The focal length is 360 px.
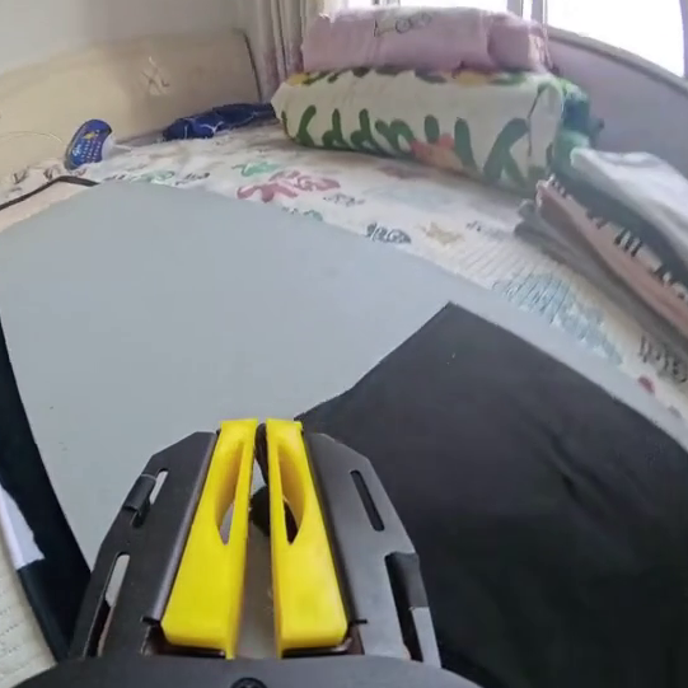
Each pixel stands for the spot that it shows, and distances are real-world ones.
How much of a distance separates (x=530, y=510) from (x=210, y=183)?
4.901 feet

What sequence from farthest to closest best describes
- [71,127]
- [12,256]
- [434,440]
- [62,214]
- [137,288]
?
1. [71,127]
2. [62,214]
3. [12,256]
4. [137,288]
5. [434,440]

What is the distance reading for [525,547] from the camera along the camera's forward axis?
0.336 m

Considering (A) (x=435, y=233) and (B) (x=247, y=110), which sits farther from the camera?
(B) (x=247, y=110)

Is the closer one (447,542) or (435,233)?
(447,542)

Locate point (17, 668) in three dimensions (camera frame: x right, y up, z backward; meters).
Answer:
(-0.338, -0.339, -0.162)

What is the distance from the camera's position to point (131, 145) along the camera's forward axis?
252.6 cm

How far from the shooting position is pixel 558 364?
577mm

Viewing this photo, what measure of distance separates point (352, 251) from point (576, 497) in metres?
0.647

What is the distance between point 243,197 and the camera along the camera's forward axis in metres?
1.155

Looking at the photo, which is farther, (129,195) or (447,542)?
(129,195)

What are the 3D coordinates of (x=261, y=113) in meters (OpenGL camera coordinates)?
(-0.599, 2.036, -2.802)

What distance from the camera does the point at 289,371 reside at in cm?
51.6

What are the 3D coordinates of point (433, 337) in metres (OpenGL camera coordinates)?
(0.147, 0.013, -0.597)

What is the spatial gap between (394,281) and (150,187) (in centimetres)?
125.3

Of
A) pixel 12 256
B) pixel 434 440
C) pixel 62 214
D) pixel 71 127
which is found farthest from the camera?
pixel 71 127

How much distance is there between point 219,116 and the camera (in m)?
2.647

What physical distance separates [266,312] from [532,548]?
534 millimetres

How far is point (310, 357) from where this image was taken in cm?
54.3

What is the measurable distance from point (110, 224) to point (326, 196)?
0.741m

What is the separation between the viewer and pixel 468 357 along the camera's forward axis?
566 mm

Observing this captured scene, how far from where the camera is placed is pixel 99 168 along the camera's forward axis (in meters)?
1.965

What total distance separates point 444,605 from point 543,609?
114 millimetres
